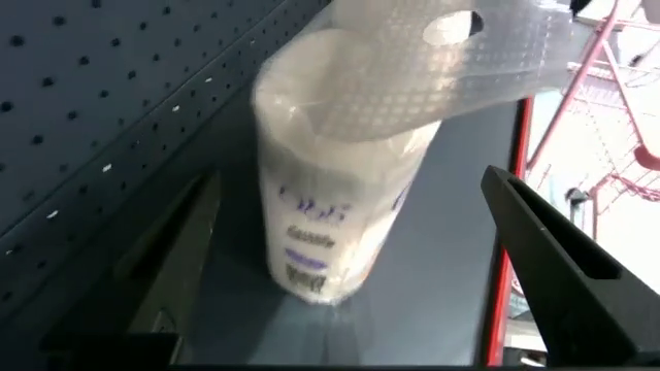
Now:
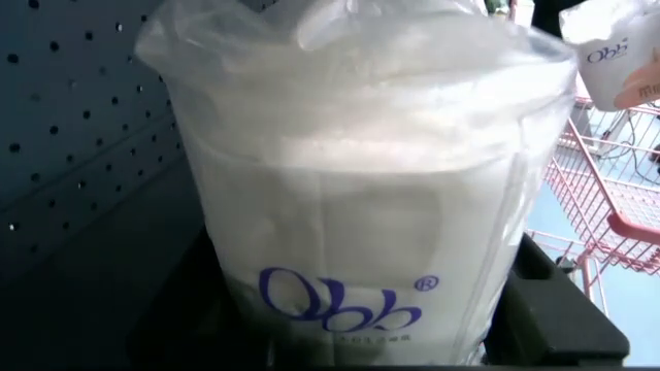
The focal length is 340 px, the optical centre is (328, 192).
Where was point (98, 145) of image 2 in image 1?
[165, 88]
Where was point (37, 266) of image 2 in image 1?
[127, 204]
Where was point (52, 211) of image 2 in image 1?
[133, 154]
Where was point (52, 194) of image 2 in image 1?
[132, 137]
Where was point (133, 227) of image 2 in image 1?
[202, 167]
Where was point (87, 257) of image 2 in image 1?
[168, 195]
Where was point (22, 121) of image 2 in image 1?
[104, 67]
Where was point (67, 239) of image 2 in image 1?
[146, 179]
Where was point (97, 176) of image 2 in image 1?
[166, 119]
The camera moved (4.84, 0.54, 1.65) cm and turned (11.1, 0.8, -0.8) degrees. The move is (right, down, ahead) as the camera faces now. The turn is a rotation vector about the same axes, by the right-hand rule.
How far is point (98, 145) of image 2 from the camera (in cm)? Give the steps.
In image 1: (165, 88)
Lens distortion: small
Corrected for the turn = (165, 88) rotated by (-11.1, -0.8, 0.8) degrees = (167, 154)
Parallax in x = 167 - 98 = 69 px
Pixels from centre = 167 - 328 = -161 px
Depth = (focal length · move right - pixels from centre · move ahead) / parallax = (340 · 4.84 - (-161) · 1.65) / 69 = (1645.6 - (-265.65)) / 69 = 1911.25 / 69 = 27.7 cm
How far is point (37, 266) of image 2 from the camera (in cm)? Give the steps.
In image 1: (127, 204)
Lens distortion: small
Corrected for the turn = (127, 204) rotated by (-11.1, -0.8, 0.8) degrees = (115, 269)
Parallax in x = 115 - 37 = 78 px
Pixels from centre = 115 - 328 = -213 px
Depth = (focal length · move right - pixels from centre · move ahead) / parallax = (340 · 4.84 - (-213) · 1.65) / 78 = (1645.6 - (-351.45)) / 78 = 1997.05 / 78 = 25.6 cm
